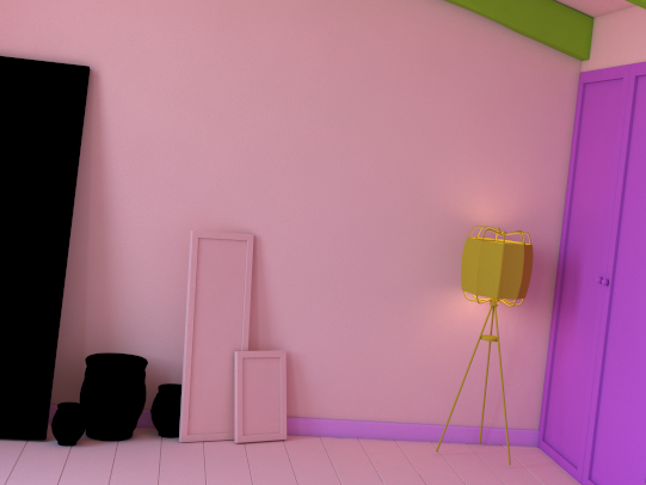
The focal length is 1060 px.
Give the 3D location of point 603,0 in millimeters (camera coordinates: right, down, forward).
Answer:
(1729, -1494, 6364)

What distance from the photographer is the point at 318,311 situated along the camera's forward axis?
22.8 ft

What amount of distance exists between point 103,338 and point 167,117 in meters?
1.43

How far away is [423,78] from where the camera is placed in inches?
271

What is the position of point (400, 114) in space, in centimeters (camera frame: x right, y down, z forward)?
(51, -84, 689)

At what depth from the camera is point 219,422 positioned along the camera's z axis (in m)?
6.70

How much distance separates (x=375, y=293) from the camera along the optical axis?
22.9ft

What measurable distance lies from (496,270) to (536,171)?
90 cm

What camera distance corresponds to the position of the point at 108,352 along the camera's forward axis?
6.71 metres

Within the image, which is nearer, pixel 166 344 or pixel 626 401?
pixel 626 401

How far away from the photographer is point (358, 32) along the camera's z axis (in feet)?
22.3

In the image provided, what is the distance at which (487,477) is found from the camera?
6402mm

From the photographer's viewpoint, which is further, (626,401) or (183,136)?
(183,136)

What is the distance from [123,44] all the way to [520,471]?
11.8 ft

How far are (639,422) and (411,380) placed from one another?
1769 mm

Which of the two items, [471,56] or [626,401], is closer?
[626,401]

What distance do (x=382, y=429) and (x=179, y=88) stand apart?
8.42 feet

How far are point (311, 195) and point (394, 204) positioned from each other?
55 centimetres

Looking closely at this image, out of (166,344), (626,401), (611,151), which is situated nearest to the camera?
(626,401)

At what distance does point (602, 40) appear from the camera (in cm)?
668

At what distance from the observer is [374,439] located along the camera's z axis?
7050mm

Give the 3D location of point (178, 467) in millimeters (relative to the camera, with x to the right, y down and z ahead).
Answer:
(-799, 1256, 6091)

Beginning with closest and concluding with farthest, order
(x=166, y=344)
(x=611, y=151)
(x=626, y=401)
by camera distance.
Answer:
1. (x=626, y=401)
2. (x=611, y=151)
3. (x=166, y=344)
